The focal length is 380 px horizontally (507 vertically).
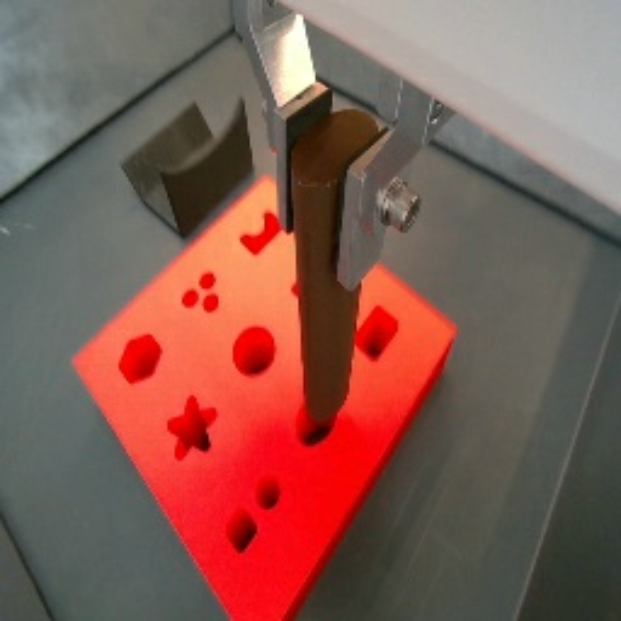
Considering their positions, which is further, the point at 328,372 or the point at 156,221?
the point at 156,221

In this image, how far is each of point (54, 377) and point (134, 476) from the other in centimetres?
12.4

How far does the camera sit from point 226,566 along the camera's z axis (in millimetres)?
241

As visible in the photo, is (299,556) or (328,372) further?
(299,556)

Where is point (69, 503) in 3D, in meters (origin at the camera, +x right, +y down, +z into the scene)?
(-0.195, 0.119, 0.313)

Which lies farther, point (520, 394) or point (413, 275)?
point (413, 275)

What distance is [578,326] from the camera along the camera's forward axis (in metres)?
0.363

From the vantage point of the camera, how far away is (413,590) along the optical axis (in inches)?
10.77

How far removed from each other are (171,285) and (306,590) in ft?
0.727

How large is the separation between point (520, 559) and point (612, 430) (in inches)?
3.95

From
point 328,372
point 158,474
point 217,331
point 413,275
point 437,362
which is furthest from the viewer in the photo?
point 413,275

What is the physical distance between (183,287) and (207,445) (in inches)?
4.23

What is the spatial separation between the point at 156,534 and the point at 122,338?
12.4cm

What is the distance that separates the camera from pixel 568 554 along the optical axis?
0.842ft

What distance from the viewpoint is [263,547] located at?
24.6cm

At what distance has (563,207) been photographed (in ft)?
1.392

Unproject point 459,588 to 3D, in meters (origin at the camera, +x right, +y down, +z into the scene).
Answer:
(0.113, 0.150, 0.273)

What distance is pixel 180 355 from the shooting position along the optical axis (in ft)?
1.028

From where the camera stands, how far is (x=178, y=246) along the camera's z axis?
1.433ft

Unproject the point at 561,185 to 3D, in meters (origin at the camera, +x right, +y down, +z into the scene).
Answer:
(0.289, -0.107, 0.421)

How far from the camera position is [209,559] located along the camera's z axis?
0.799 ft

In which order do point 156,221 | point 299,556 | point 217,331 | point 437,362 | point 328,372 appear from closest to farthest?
point 328,372 < point 299,556 < point 437,362 < point 217,331 < point 156,221
